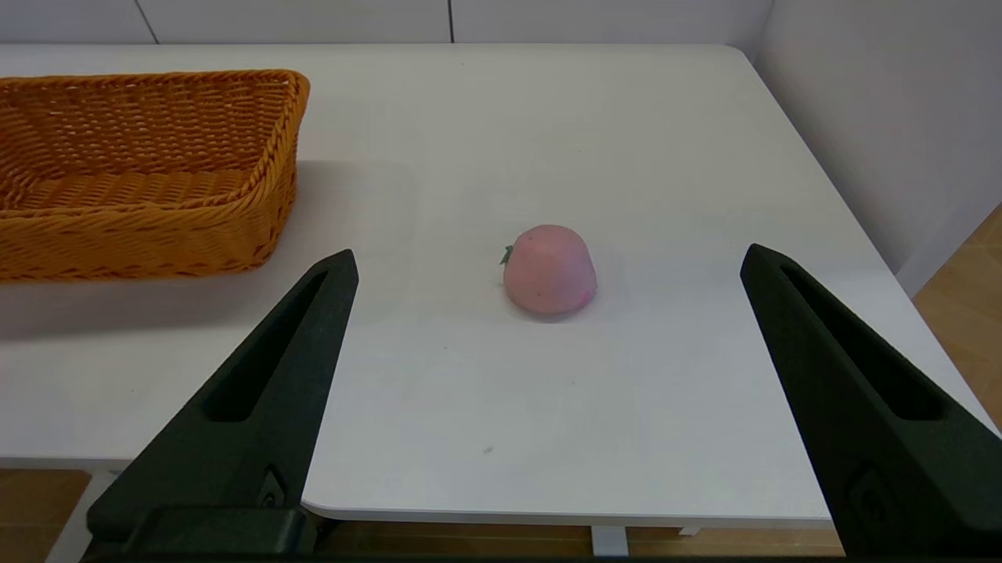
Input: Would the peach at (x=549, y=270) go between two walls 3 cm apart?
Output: No
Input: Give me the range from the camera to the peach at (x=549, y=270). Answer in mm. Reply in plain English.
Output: From where the picture was taken, the peach at (x=549, y=270) is about 317 mm away.
